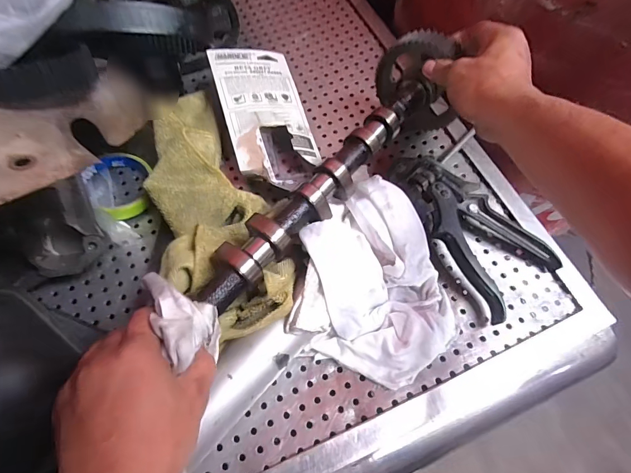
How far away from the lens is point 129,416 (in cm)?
19.6

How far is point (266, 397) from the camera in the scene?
0.350 metres

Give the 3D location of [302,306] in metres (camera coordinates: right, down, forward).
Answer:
(-0.012, 0.060, 0.311)

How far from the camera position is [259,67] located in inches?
18.57

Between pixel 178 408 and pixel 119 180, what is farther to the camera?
pixel 119 180

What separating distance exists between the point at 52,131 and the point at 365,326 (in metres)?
0.320

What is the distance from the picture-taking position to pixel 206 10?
0.510 meters

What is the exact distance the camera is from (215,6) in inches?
20.30

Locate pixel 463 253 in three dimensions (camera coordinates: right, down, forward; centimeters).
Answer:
(15.7, 1.8, 40.2)

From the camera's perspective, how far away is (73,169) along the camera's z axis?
0.819 ft

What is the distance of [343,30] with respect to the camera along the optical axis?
0.563m

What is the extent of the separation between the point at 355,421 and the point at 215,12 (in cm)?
56.0

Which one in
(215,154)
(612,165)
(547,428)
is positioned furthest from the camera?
(547,428)

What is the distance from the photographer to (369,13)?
0.571 meters

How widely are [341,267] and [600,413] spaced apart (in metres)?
1.045

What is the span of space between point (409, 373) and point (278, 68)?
40.8cm

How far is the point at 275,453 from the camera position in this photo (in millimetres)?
325

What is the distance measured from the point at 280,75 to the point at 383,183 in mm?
221

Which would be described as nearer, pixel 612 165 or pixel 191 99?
pixel 612 165

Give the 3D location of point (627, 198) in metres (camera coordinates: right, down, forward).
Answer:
(0.182, -0.023, 0.228)

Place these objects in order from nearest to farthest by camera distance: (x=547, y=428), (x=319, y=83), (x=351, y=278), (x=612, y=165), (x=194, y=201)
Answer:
(x=612, y=165) < (x=351, y=278) < (x=194, y=201) < (x=319, y=83) < (x=547, y=428)

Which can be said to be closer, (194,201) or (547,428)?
(194,201)

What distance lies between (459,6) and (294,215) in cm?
39.4
